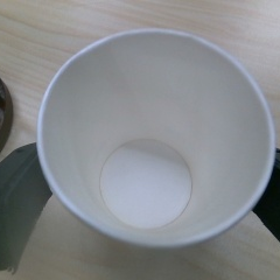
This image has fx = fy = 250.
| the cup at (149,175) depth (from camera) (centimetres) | 15 |
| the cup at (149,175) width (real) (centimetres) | 6 |
